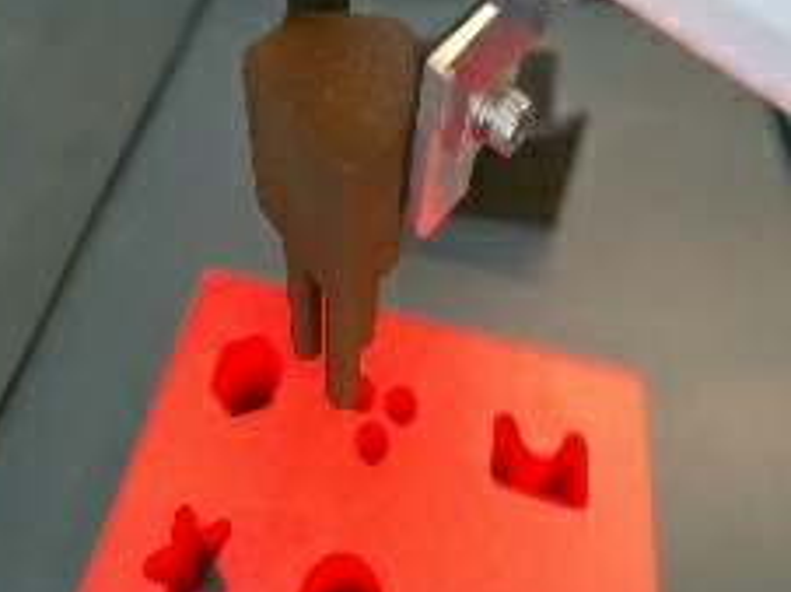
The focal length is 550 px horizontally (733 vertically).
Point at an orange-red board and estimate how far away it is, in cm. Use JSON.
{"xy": [491, 509], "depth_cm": 23.7}
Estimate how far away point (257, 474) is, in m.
0.250
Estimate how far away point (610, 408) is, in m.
0.257
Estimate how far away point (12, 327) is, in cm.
34.1
